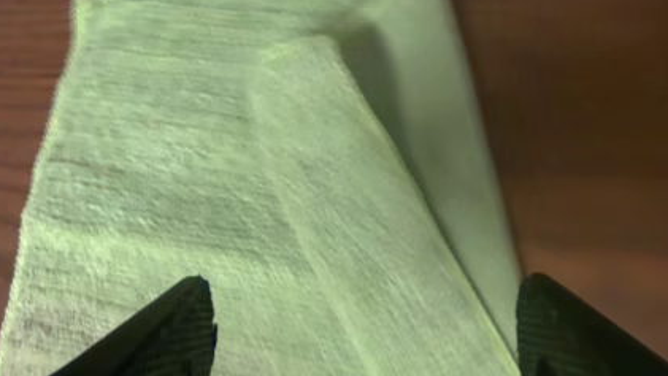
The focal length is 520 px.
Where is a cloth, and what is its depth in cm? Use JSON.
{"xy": [262, 161], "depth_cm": 20.2}
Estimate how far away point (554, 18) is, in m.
0.194
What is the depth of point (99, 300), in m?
0.202
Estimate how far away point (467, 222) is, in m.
0.185
